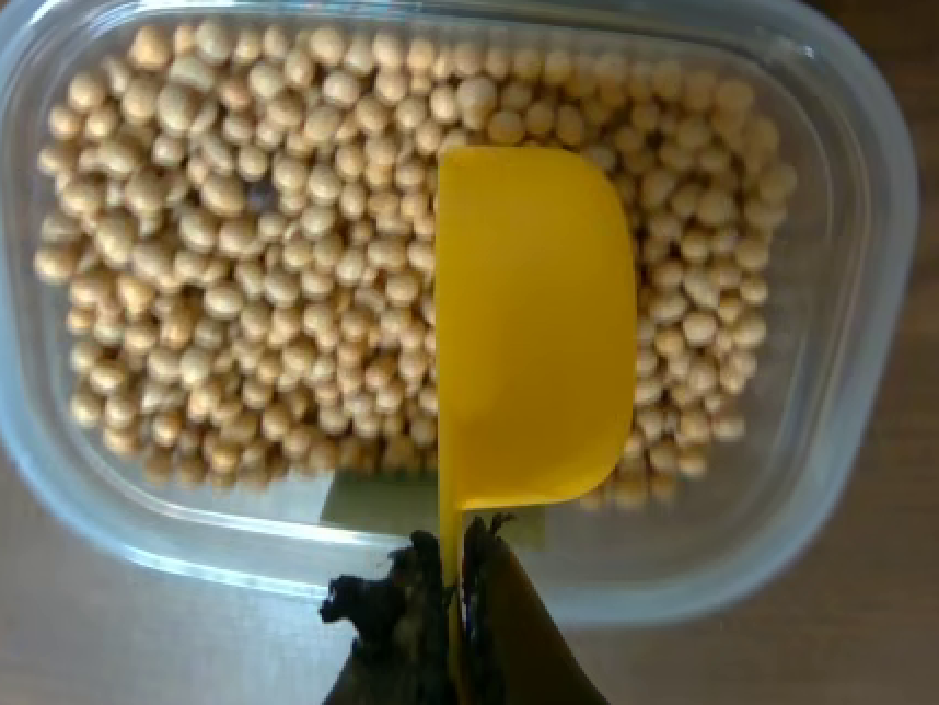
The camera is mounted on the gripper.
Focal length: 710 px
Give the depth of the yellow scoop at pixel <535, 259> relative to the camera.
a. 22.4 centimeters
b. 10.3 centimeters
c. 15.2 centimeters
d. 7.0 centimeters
b
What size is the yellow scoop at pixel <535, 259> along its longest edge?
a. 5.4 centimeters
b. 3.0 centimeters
a
